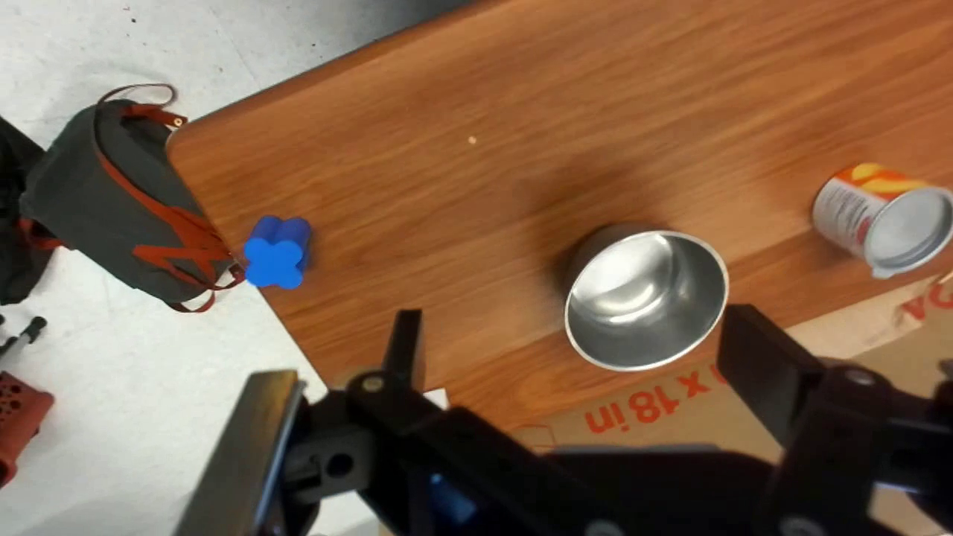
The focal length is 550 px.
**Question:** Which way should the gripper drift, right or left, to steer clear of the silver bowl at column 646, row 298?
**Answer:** Left.

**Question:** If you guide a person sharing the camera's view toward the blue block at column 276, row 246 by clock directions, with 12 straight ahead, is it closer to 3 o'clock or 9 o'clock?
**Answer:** 9 o'clock.

